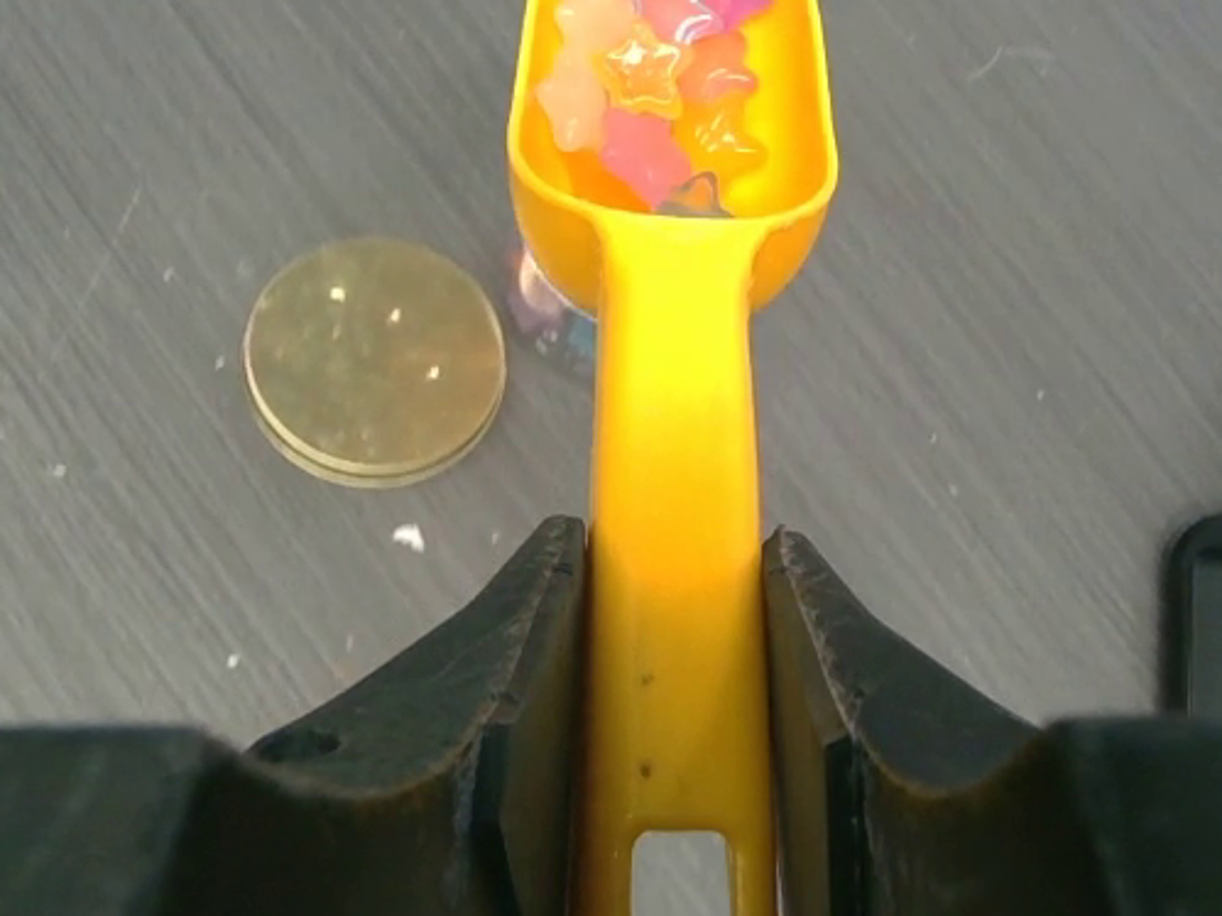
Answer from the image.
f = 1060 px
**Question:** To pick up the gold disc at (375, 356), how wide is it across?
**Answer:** 8.2 cm.

